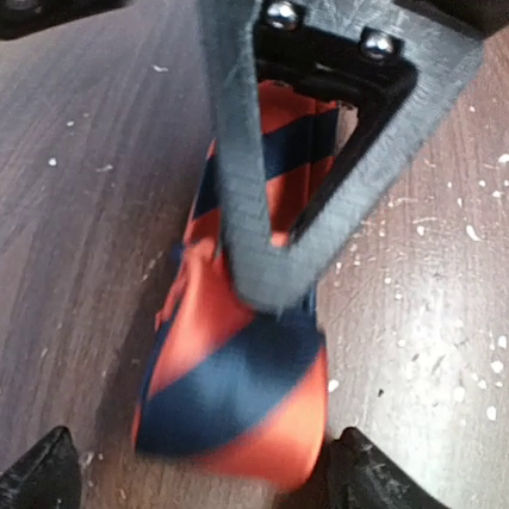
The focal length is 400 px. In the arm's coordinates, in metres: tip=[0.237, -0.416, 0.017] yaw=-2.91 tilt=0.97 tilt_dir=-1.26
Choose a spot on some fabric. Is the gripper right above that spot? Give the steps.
Fabric: pixel (231, 402)
Going straight down, the gripper lands at: (205, 452)
Offset right in the picture ≈ 0.008 m
Offset up in the picture ≈ 0.009 m
Picture right, in the arm's axes = (cos(yaw), sin(yaw)) = (cos(-2.91), sin(-2.91)) = (-0.973, -0.230)
Picture up, in the arm's axes = (-sin(yaw), cos(yaw)) = (0.230, -0.973)
Move = offset right × picture right + offset up × picture up = 0.008 × (-0.973, -0.230) + 0.009 × (0.230, -0.973) = (-0.006, -0.011) m
Goal = tip + move = (0.237, -0.416) + (-0.006, -0.011) = (0.231, -0.427) m
Distance to move = √((-0.006)² + (-0.011)²) = 0.013 m
Lined up (within 0.02 m)? 0.013 < 0.02, so yes
